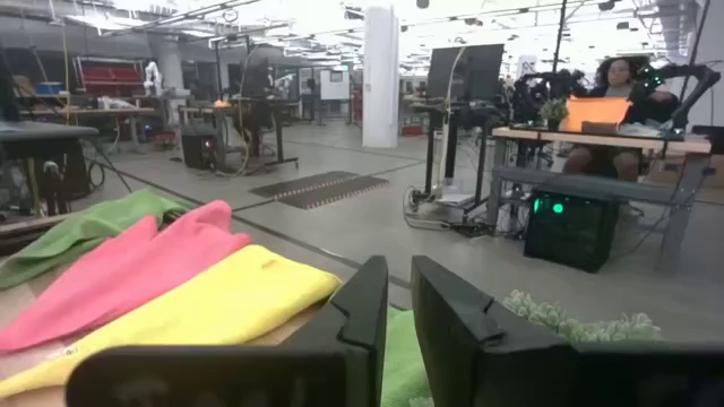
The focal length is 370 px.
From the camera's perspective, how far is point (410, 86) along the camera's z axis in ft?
19.597

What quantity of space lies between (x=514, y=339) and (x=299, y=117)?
21.019 ft

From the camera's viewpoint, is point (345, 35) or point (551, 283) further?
point (345, 35)

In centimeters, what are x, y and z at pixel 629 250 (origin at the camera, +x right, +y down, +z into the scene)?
(203.8, 34.2, 277.4)

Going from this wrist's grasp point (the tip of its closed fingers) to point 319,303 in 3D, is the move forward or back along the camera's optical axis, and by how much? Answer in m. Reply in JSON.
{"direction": "forward", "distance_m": 0.337}

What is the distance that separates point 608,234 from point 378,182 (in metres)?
2.718

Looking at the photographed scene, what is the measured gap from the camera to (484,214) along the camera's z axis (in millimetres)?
3425

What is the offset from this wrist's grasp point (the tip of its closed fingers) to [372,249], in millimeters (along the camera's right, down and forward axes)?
(68, 317, 2719)

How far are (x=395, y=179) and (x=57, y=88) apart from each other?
14.464ft

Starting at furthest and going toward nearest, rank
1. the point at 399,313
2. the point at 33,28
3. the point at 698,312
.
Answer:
the point at 33,28 → the point at 698,312 → the point at 399,313

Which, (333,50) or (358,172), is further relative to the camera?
(333,50)

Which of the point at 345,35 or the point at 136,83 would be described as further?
the point at 345,35

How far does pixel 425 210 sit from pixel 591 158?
146.3 cm

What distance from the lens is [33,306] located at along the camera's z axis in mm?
418

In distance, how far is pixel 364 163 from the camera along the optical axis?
550.4 cm

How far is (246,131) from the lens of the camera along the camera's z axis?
16.814 feet

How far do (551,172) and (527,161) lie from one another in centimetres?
42.1

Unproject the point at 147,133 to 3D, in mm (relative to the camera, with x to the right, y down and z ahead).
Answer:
(-3211, -1071, 5450)

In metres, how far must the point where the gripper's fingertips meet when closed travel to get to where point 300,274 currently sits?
0.367

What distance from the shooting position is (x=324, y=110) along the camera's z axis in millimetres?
6322

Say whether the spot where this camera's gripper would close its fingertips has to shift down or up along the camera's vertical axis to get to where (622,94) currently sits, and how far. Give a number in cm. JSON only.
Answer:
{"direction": "up", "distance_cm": 81.2}

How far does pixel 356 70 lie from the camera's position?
245.29 inches

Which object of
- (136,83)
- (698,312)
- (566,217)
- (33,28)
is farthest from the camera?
(136,83)

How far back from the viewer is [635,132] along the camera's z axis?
7.946 feet

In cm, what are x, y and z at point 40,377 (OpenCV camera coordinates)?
(-27.9, 14.9, 31.6)

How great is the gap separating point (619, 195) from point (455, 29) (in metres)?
4.184

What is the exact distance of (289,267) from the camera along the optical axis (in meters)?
0.480
